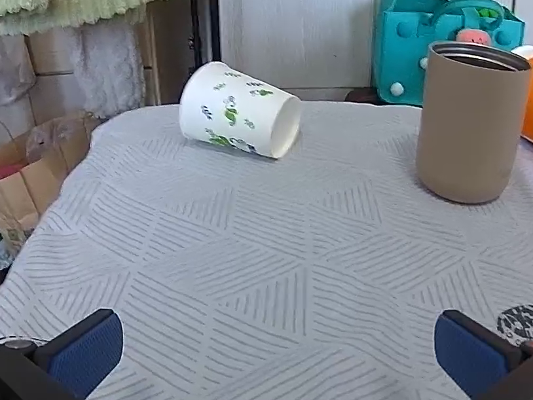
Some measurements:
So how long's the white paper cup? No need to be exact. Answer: around 10 cm
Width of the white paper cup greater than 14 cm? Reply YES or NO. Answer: NO
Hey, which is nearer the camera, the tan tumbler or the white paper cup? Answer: the tan tumbler
